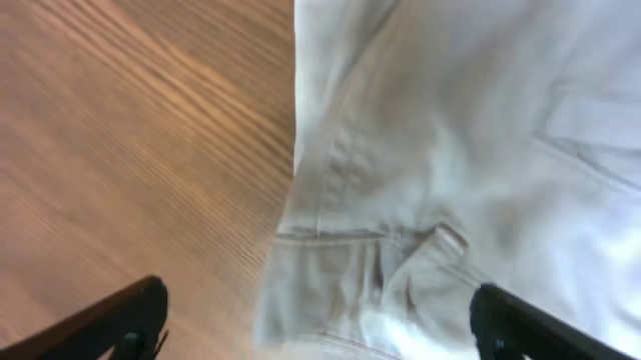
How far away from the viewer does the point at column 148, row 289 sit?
8.6 cm.

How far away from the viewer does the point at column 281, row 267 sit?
18.1 cm.

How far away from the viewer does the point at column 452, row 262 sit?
16.0 cm.

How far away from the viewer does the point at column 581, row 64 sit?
13.0 cm.

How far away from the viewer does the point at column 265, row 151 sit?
18.4 cm.

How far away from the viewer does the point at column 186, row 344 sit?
22.7 cm.

